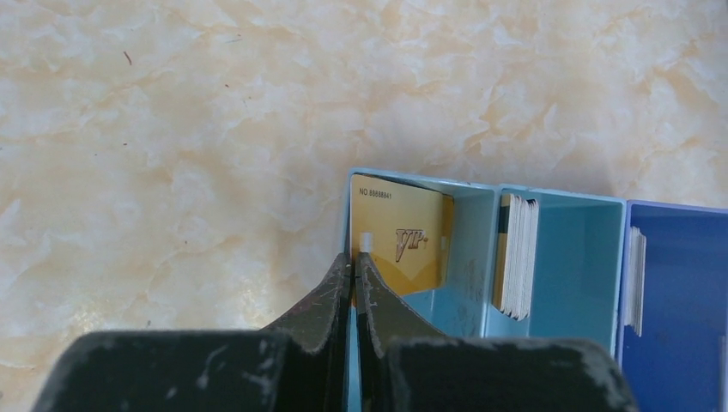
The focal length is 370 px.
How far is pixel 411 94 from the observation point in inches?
9.87

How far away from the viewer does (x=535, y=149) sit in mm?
266

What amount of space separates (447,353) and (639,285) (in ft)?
0.709

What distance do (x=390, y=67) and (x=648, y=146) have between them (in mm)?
210

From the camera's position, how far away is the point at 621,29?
11.02 inches

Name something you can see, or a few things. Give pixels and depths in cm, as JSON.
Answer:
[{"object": "pale blue tray", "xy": [559, 200], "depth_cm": 20.5}, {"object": "gold credit card", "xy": [403, 232], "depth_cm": 18.7}]

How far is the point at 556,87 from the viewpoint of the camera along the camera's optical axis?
27.0cm

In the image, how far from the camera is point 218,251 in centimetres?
22.9

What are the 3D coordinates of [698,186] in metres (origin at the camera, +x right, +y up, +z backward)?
(0.264, 0.017, -0.290)

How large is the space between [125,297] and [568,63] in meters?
0.338

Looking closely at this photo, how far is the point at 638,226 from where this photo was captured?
10.04 inches

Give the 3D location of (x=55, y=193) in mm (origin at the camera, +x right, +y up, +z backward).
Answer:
(-180, 9, -214)

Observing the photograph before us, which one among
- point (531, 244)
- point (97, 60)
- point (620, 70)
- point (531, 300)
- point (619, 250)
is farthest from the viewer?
point (620, 70)

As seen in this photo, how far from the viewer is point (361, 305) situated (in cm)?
9.2

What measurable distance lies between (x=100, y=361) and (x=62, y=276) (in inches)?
9.43

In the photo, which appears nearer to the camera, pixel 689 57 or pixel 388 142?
pixel 388 142

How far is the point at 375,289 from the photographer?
10.2cm
